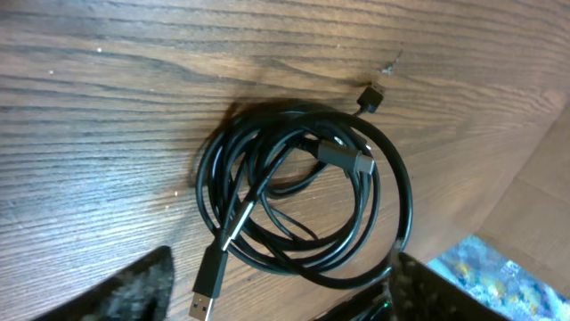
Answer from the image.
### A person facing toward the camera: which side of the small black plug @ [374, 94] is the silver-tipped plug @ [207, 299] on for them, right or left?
right

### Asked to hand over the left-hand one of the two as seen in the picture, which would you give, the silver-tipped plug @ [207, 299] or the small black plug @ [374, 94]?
the silver-tipped plug

